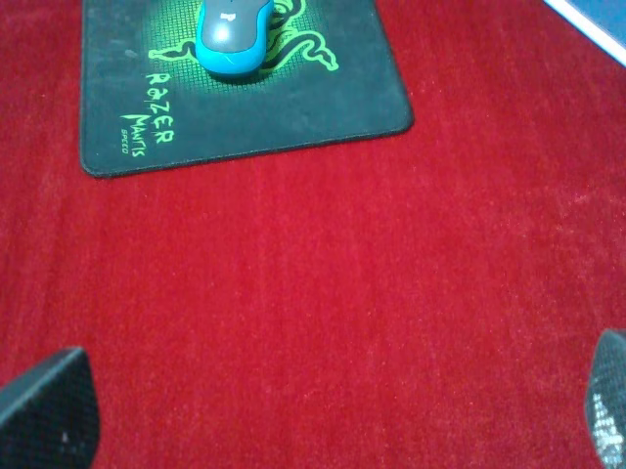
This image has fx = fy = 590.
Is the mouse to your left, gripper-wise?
Yes
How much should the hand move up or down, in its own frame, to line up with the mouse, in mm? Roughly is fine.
Moving 46 mm up aligns it.
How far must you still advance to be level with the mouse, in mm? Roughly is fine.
Approximately 375 mm.
